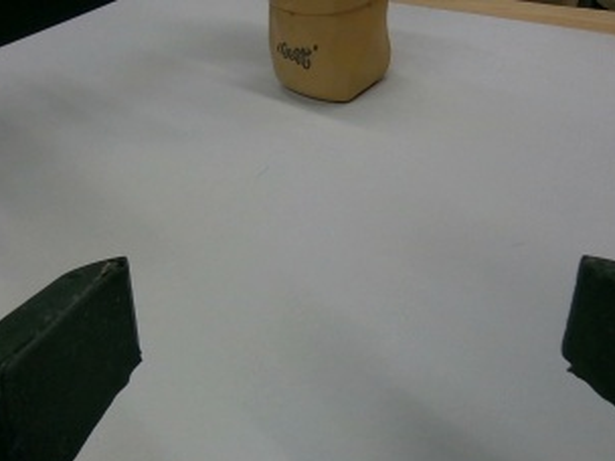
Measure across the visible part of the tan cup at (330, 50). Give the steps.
True size: about 7.9 cm
Endpoints: (272, 50), (389, 50)
Size in pixels = 389 - 272 = 117 px
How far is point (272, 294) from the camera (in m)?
0.191
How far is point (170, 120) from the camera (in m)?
0.318
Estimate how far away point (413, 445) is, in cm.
13.8
